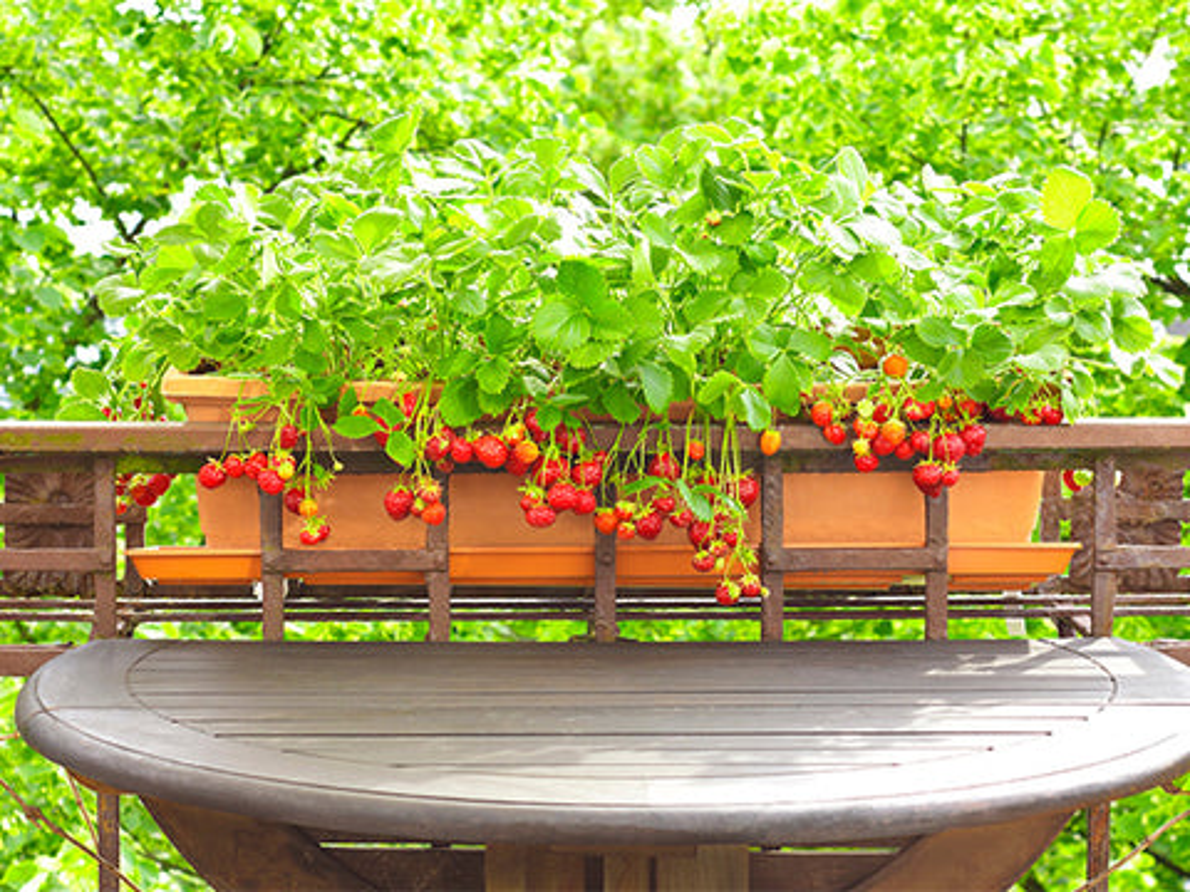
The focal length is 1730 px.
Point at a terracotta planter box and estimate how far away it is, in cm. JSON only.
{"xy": [573, 541], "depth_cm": 152.3}
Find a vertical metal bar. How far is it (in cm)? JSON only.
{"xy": [772, 548], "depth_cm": 151.8}
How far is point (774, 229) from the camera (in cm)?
137.4
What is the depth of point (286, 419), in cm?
145.6
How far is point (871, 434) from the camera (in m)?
1.447
